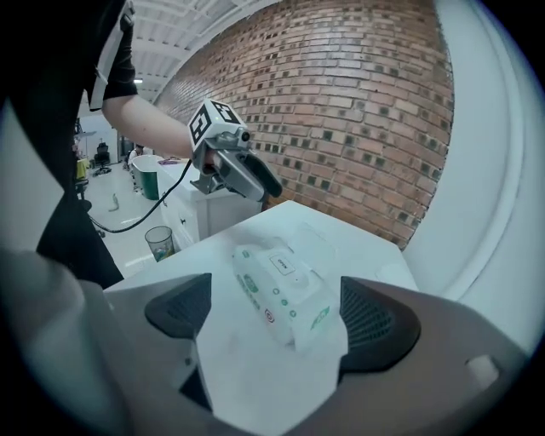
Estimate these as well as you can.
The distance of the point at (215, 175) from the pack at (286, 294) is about 220 mm.
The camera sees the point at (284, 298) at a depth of 147 mm.
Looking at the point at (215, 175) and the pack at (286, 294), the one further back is the point at (215, 175).
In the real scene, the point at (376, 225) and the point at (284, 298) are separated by 621 mm, point to point.
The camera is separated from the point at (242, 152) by 210 mm.
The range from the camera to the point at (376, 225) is 535 mm.
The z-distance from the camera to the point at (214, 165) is 191 mm.
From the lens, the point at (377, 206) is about 515 mm away.
